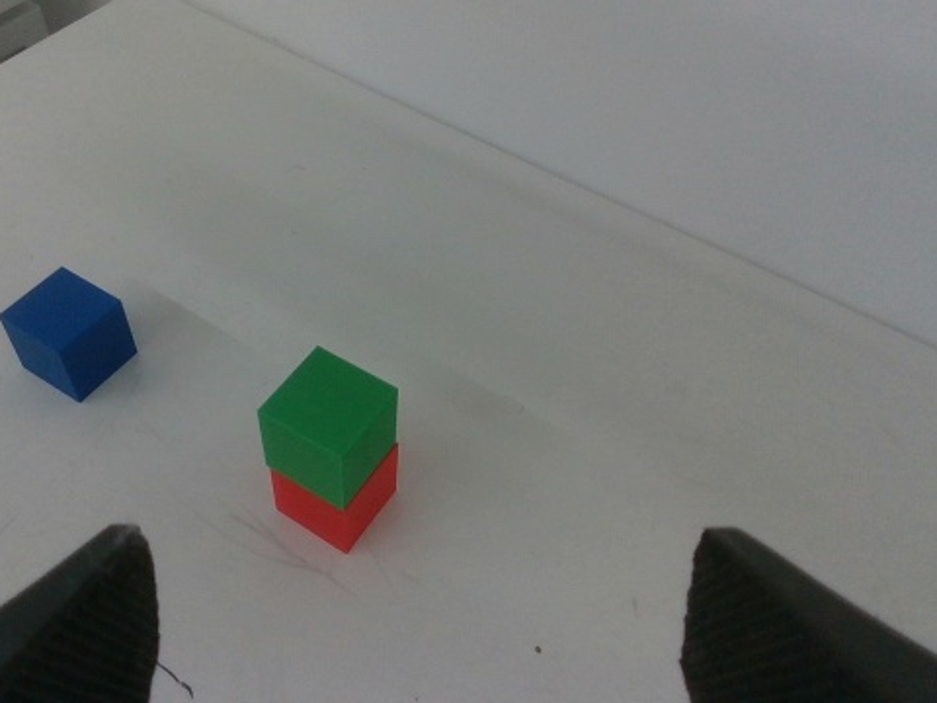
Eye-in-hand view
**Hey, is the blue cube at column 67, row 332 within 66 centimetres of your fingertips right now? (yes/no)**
Yes.

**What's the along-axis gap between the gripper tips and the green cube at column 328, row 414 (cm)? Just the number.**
28.8

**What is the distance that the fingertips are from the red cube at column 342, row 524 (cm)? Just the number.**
35.0

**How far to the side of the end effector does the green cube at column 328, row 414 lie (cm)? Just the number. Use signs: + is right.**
-3.0

